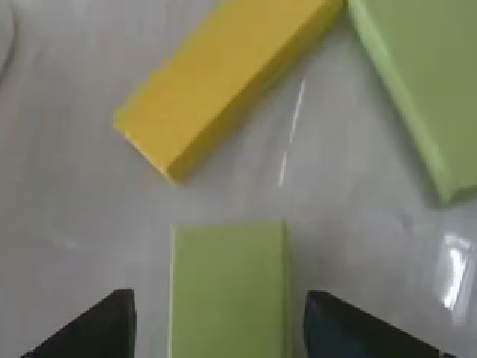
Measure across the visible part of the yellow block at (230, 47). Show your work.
Actual span ≈ 2.4 cm
Opposite edges: (204, 22), (269, 84)
Apparent span = sqrt((269 - 204)^2 + (84 - 22)^2) = 90 px
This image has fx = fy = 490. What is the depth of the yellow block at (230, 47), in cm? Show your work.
Depth = focal length * actual span / apparent span = 490 * 2.4 / 90 = 13.1 cm
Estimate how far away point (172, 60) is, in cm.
13.1
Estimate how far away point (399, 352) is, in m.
0.074
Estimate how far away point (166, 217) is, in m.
0.144
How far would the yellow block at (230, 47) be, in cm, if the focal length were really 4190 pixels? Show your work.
Depth = focal length * actual span / apparent span = 4190 * 2.4 / 90 = 111.7 cm
